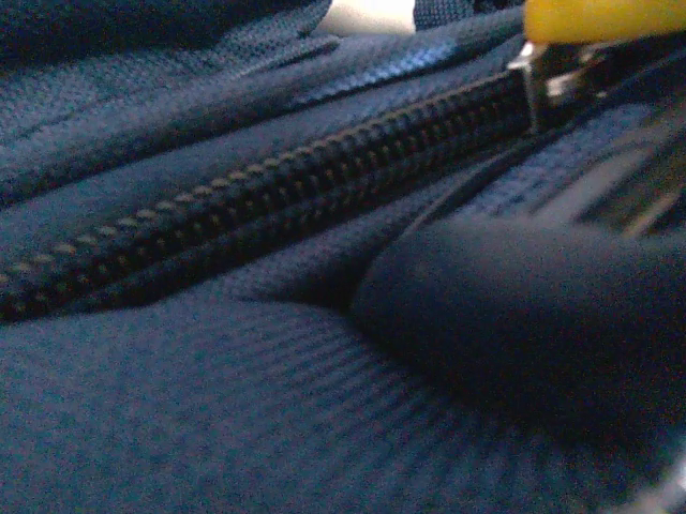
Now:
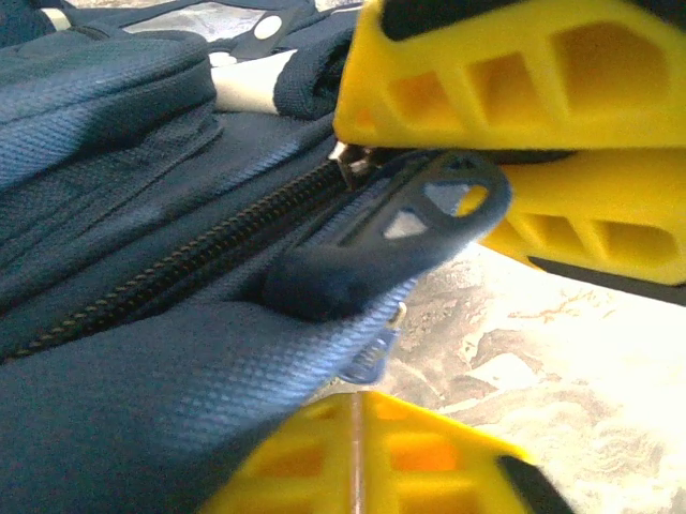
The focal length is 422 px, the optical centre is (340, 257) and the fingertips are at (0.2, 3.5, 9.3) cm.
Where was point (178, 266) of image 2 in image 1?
[203, 213]
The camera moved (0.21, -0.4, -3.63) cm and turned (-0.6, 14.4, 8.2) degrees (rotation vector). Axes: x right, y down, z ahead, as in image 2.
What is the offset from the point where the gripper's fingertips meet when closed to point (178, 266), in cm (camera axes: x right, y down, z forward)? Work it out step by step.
Match in image 1: (203, 213)
Lens distortion: small
With the camera's turn undone = (203, 213) rotated by (0.6, -14.4, -8.2) degrees = (66, 233)
Disparity in x = 66 − 178 = -112 px
Pixels from centre = 66 − 340 = -274 px
Depth = (focal length × move right − pixels from centre × move ahead) ÷ disparity = (422 × 0.21 − (-274) × (-3.63)) ÷ (-112) = (88.62 − 994.62) ÷ (-112) = -906 ÷ (-112) = 8.1 cm
Right of the camera = (x − centre x) × depth ÷ focal length = (178 − 340) × 8.1 ÷ 422 = -3.1 cm
Down from the camera = (y − centre y) × depth ÷ focal length = (266 − 257) × 8.1 ÷ 422 = 0.2 cm
From the fingertips = (right, down, depth) − fingertips = (-3.1, 0.2, 8.1) − (0.2, 3.5, 9.3) = (-3.3, -3.3, -1.2) cm
Between the fingers? no
